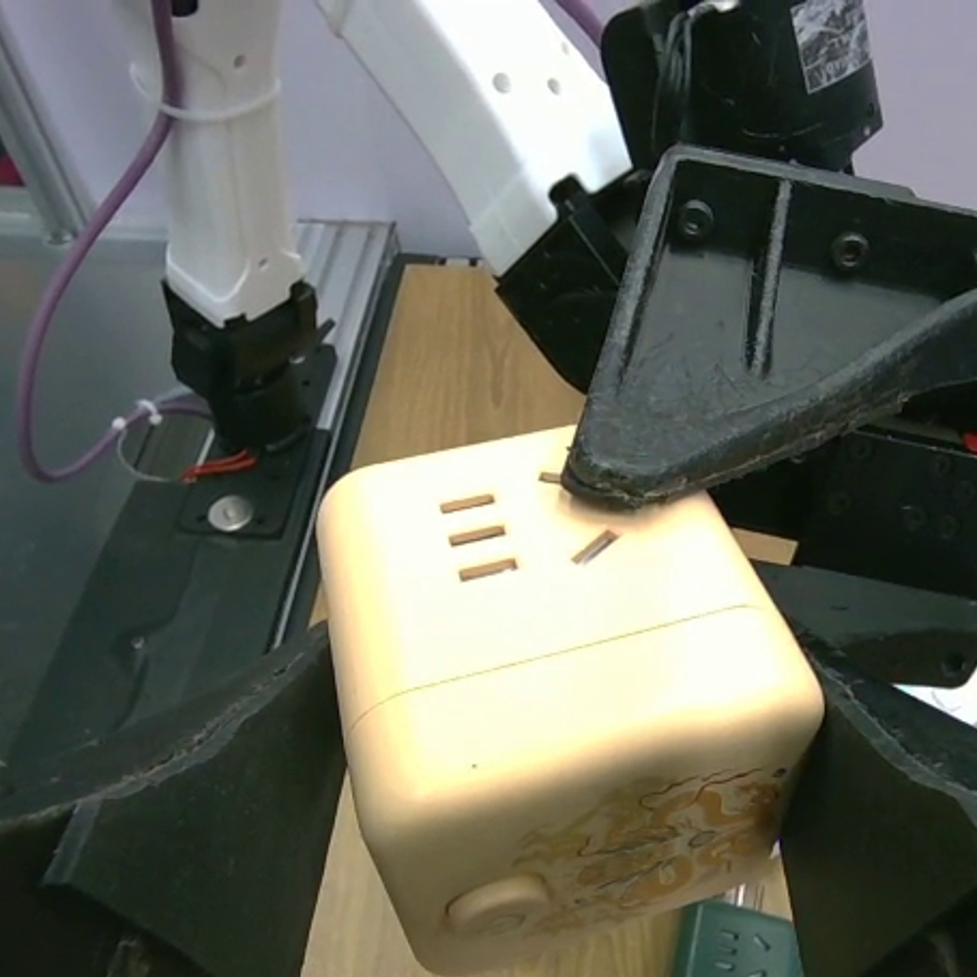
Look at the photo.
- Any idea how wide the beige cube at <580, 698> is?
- 0.055 m
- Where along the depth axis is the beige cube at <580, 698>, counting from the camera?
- 0.097 m
